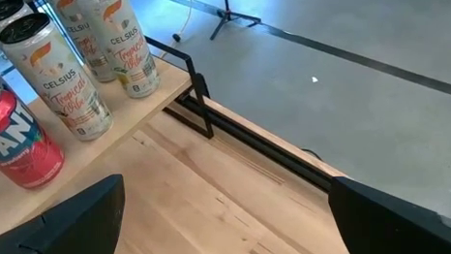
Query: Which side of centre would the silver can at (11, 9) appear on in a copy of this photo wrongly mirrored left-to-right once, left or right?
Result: Right.
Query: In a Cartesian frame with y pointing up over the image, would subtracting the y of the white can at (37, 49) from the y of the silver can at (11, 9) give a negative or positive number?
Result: Positive.
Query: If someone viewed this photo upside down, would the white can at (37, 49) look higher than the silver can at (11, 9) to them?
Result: Yes.
